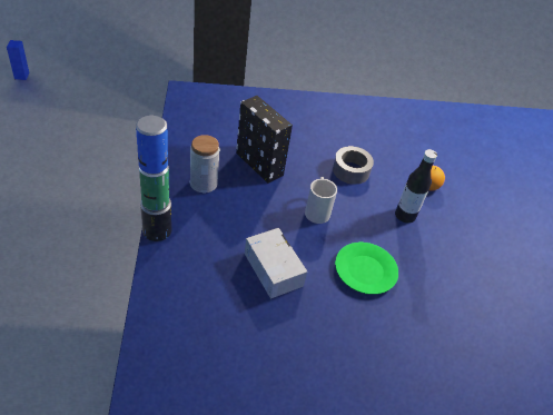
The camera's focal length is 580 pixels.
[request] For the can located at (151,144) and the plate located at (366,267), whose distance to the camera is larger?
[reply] the plate
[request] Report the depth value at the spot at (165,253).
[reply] around 1.45m
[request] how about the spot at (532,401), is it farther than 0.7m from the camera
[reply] yes
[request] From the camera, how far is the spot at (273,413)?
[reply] around 1.21m
